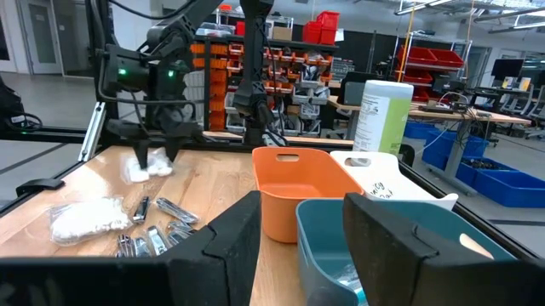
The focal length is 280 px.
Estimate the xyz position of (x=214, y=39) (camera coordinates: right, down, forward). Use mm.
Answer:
(-528, -1004, 2405)

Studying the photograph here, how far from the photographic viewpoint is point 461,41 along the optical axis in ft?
15.48

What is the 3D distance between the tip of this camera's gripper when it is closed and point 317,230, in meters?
0.26

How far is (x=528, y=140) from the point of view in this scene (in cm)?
416.9

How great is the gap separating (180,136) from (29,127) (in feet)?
1.41

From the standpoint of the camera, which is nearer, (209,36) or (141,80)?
(141,80)

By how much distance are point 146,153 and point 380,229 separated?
52.9 centimetres

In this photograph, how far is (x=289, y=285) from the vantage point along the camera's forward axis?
0.31 meters

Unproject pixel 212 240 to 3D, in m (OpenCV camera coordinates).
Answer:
(-0.015, 0.021, 0.065)

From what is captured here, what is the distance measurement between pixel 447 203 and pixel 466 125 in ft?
9.36

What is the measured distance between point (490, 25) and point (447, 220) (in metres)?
6.08

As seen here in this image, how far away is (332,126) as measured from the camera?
2.51 metres

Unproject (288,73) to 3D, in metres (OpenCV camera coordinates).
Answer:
(0.113, -0.658, 2.251)

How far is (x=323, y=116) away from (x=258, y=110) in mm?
1878

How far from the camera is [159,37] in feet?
1.61

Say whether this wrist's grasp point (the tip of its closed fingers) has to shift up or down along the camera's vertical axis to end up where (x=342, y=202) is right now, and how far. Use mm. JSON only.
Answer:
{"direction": "down", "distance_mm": 43}

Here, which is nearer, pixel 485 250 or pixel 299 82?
pixel 485 250

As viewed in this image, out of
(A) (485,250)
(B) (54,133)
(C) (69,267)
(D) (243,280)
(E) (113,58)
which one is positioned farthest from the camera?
(B) (54,133)

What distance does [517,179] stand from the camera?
265.0 centimetres

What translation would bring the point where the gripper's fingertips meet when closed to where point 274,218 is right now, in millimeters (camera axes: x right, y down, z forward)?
(-10, 66, 253)

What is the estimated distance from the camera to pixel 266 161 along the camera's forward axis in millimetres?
526

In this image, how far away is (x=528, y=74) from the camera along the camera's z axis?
4.27 metres

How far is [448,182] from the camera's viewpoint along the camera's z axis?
113.27 inches

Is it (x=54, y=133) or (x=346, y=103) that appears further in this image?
(x=346, y=103)

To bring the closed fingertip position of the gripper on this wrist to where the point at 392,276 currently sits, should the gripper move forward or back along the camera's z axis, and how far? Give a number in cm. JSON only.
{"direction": "back", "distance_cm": 4.0}

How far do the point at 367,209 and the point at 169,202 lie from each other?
406mm

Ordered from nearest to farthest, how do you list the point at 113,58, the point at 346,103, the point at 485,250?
the point at 485,250 → the point at 113,58 → the point at 346,103
